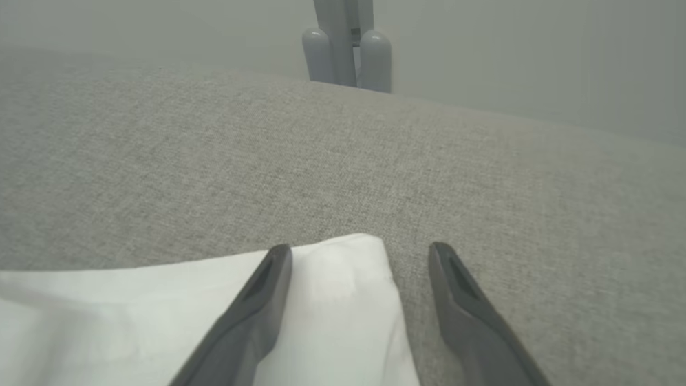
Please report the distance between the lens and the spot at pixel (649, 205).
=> 4.8 inches
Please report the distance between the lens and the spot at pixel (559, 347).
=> 3.6 inches
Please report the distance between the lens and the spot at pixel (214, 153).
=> 6.4 inches
